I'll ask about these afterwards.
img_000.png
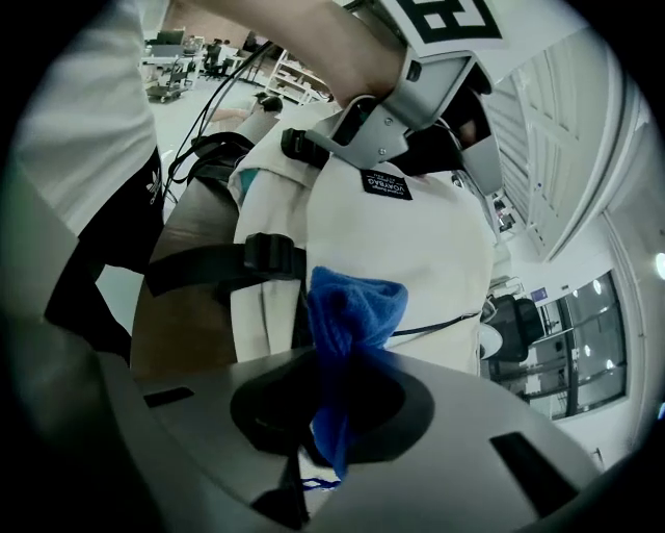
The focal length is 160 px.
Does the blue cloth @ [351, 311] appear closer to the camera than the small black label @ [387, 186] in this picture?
Yes
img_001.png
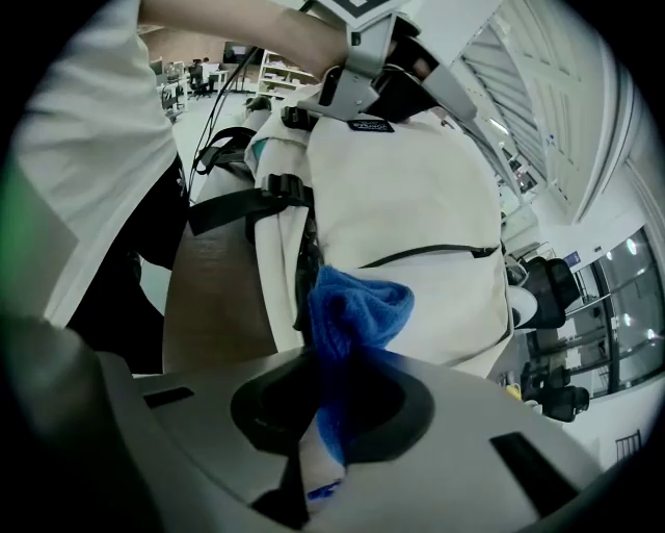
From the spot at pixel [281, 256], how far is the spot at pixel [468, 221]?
~20.0cm
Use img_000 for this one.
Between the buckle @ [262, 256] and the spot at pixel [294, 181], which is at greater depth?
the spot at pixel [294, 181]
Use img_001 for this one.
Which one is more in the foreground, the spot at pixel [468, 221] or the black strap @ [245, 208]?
The black strap @ [245, 208].
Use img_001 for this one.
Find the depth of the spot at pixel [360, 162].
That's 12.6cm.
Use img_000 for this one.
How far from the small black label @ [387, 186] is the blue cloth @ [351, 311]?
It comes to 10.8cm.
